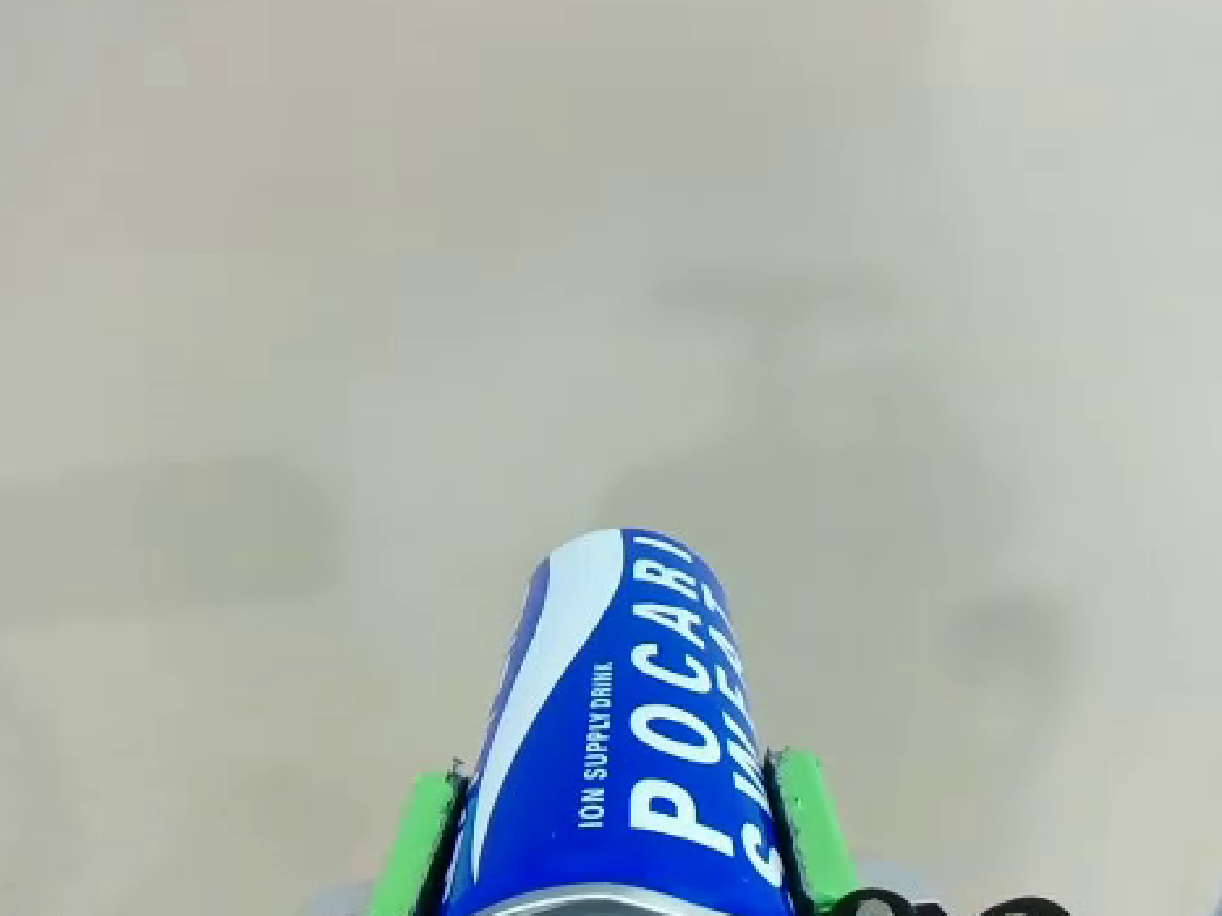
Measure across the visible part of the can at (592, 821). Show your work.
True span ≈ 4.4 cm
Endpoints: (464, 821), (773, 821)
Span in the image = 773 − 464 = 309 px
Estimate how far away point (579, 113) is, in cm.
31.3
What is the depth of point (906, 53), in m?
0.320
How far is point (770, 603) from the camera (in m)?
0.347
